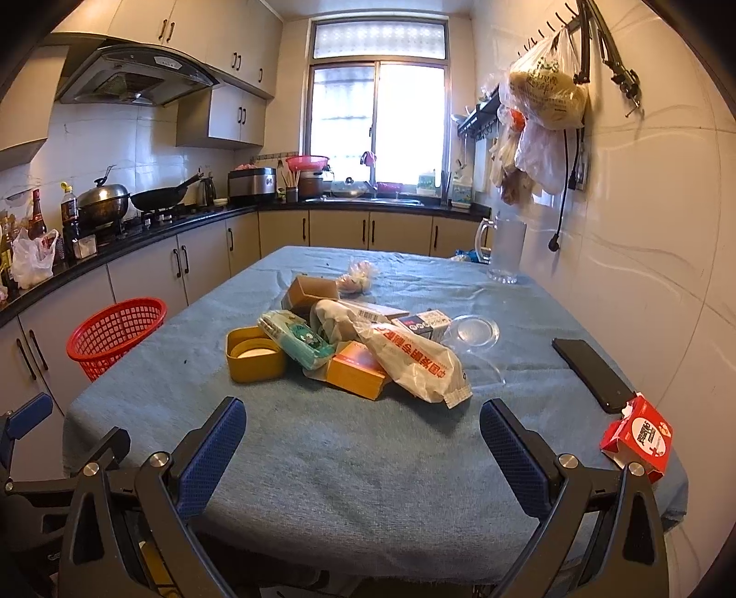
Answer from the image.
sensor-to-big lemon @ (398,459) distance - not in the image
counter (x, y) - (368,460)
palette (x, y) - not found
